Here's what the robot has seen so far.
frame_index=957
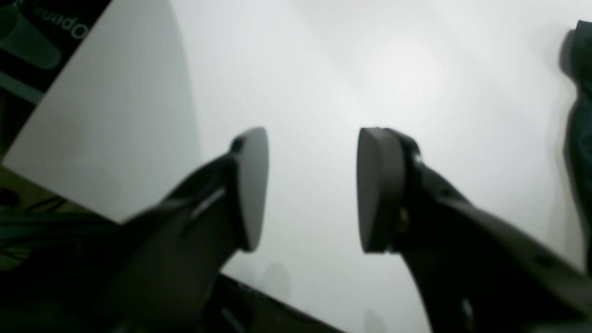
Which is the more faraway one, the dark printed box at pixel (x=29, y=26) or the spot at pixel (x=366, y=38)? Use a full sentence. Out of the dark printed box at pixel (x=29, y=26) and the spot at pixel (x=366, y=38), the one further from the camera is the dark printed box at pixel (x=29, y=26).
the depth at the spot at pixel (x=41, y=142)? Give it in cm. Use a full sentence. The picture puts the spot at pixel (x=41, y=142) at a depth of 22.9cm.
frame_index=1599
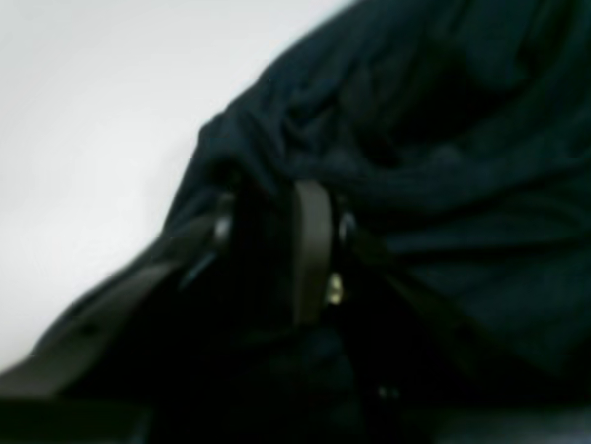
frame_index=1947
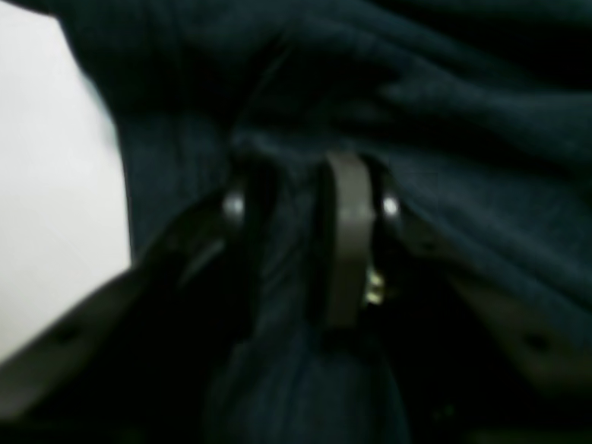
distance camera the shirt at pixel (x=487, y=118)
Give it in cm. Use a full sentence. From the lens, the shirt at pixel (x=487, y=118) is about 11.5cm away.
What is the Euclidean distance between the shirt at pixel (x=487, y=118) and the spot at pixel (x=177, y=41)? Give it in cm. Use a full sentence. The shirt at pixel (x=487, y=118) and the spot at pixel (x=177, y=41) sit about 8.9cm from each other.
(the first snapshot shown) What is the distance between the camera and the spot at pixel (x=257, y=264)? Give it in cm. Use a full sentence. The picture puts the spot at pixel (x=257, y=264) at a depth of 20.4cm.
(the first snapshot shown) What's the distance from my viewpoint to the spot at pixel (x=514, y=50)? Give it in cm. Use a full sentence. The camera sees the spot at pixel (x=514, y=50) at a depth of 22.9cm.
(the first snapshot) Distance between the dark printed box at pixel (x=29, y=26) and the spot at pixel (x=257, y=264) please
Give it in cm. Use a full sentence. The real-world distance between the dark printed box at pixel (x=29, y=26) and the spot at pixel (x=257, y=264) is approximately 82.2cm.
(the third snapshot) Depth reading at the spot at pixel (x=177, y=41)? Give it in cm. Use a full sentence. From the lens, the spot at pixel (x=177, y=41) is about 11.0cm away.
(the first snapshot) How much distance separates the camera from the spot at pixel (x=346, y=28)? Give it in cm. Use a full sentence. The distance from the camera to the spot at pixel (x=346, y=28) is 23.9cm.
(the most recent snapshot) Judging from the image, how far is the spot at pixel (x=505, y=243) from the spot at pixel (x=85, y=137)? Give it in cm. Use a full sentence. As the crow flies, the spot at pixel (x=505, y=243) to the spot at pixel (x=85, y=137) is 12.7cm.
